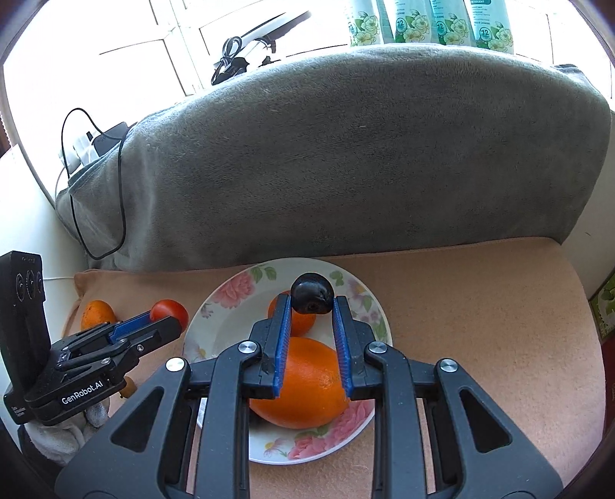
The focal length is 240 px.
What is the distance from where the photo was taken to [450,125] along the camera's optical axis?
11.9cm

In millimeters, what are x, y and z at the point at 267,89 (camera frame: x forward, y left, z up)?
(123, 26, 95)

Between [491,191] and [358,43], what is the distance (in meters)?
0.243

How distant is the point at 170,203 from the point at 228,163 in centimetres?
7.3

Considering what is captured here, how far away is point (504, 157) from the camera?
12.2 cm

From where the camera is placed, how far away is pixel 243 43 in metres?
0.187

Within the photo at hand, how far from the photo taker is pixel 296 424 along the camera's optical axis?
0.365 ft

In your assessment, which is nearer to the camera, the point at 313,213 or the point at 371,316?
the point at 371,316

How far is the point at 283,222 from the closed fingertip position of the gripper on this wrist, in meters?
0.090

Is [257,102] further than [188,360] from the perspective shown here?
No

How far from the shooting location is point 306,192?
173mm

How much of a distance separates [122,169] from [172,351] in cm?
20.6

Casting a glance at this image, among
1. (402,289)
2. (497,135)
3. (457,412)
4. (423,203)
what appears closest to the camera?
(457,412)

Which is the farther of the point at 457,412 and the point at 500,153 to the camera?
the point at 500,153

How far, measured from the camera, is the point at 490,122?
10.8 cm

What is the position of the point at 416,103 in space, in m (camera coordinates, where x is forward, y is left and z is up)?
(0.115, -0.065, 0.084)

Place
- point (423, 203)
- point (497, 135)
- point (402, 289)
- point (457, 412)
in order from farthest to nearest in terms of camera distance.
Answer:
point (402, 289) > point (423, 203) > point (497, 135) > point (457, 412)

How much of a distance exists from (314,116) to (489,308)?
0.206m

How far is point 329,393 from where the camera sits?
0.112 m

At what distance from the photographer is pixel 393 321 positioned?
7.12 inches

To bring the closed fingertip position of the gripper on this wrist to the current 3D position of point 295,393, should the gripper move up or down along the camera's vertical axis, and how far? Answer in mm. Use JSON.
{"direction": "down", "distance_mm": 47}

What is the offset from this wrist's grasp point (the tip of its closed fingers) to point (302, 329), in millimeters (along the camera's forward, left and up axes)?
(51, 6, -34)

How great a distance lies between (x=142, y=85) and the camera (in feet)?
1.740

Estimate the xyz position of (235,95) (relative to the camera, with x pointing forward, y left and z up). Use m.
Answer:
(0.129, 0.048, 0.096)

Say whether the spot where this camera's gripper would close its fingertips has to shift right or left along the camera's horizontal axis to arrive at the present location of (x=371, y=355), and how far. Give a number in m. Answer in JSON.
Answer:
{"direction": "right", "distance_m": 0.021}

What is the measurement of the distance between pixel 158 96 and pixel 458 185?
37.75 inches

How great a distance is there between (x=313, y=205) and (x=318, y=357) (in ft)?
0.364
